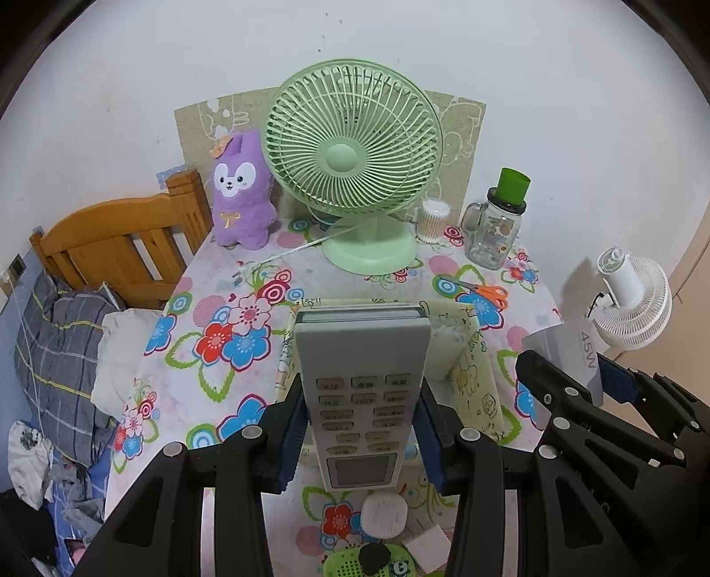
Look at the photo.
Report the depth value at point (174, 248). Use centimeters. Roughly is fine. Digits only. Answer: 59
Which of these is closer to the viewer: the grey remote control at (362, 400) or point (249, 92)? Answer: grey remote control at (362, 400)
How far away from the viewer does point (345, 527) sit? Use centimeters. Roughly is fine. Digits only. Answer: 22
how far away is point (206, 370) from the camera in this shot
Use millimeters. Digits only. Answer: 326
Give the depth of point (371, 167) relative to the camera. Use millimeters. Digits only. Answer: 268
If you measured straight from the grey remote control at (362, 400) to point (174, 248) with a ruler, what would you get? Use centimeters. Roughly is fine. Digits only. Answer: 72
